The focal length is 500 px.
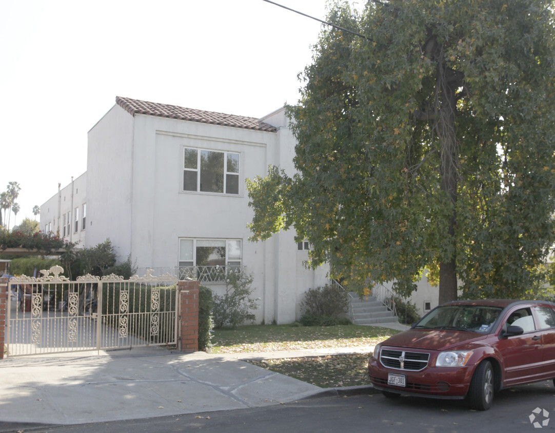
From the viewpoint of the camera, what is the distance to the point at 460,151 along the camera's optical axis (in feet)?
35.0

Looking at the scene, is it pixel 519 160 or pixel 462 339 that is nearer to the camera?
pixel 462 339

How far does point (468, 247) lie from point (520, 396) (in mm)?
2862

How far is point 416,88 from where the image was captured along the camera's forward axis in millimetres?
9336

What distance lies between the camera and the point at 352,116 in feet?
32.4

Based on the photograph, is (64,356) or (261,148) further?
(261,148)

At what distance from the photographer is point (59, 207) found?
2989cm

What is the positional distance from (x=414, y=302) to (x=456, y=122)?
38.7 feet

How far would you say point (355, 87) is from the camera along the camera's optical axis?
10.9 meters

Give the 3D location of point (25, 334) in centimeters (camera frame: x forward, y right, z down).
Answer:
(1303, -658, 308)

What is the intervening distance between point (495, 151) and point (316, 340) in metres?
7.06

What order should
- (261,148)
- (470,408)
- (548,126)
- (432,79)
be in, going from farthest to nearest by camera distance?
(261,148), (432,79), (548,126), (470,408)

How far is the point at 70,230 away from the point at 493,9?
23219 millimetres

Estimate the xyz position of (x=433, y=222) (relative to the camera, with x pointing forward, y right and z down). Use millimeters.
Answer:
(9422, 2945, 111)

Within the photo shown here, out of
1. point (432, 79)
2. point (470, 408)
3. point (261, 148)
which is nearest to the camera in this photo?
point (470, 408)

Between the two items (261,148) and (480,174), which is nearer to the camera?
(480,174)

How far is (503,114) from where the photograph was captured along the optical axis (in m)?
9.27

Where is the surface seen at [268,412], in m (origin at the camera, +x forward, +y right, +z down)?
(6.79, -0.13, 2.67)

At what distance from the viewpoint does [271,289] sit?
1767 centimetres

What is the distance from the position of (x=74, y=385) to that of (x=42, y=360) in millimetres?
2235

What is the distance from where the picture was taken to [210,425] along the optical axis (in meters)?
6.08

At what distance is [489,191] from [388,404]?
14.7ft

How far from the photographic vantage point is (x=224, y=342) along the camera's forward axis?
13094mm
